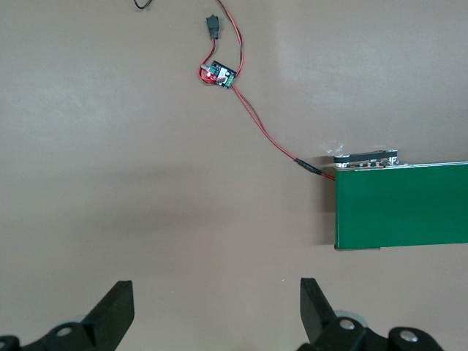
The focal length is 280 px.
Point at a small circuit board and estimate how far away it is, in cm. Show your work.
Location: (220, 71)
Opposite edges: (209, 69), (232, 81)
Apparent span = √((232 − 209)² + (81 − 69)²) = 26 px
True span ≈ 4.9 cm
Distance = focal length × true span / apparent span = 280 × 4.9 / 26 = 52.8 cm
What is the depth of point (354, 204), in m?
0.509
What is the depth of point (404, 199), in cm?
50.0
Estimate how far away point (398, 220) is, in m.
0.508
